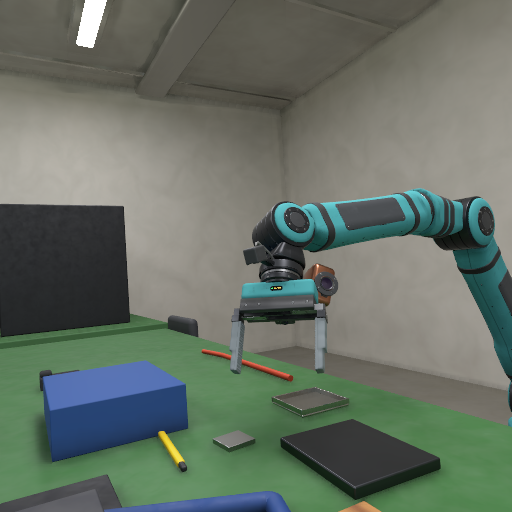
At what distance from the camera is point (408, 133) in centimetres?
403.1

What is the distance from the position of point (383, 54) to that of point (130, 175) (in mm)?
3012

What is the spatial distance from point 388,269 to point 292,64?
2.460 meters

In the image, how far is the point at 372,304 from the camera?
4539mm

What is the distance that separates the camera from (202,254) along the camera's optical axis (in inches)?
207.45

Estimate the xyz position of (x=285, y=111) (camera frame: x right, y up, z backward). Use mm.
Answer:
(407, 1992, -5852)

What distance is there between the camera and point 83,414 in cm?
67.6

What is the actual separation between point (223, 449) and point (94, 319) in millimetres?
2712

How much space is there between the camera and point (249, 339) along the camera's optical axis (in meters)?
5.504

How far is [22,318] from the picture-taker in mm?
2895

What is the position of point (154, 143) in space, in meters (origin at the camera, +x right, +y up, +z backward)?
(-1.212, 1.343, -5.068)

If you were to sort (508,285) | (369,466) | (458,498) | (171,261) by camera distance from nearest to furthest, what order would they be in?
(458,498), (369,466), (508,285), (171,261)

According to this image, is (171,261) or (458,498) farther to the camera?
(171,261)

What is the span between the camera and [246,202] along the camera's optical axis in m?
5.615

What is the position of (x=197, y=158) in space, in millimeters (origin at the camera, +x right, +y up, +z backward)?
(-733, 1222, -5321)

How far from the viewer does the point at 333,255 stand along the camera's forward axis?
5.075 meters

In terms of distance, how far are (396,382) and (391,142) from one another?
2295 millimetres

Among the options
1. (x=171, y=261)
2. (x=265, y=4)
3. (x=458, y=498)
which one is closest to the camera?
(x=458, y=498)

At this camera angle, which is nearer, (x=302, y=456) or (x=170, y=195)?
(x=302, y=456)

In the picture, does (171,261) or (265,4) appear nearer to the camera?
(265,4)

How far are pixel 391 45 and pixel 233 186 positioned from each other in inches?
95.32

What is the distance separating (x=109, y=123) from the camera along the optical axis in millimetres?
4831

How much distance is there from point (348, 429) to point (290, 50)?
4.411m
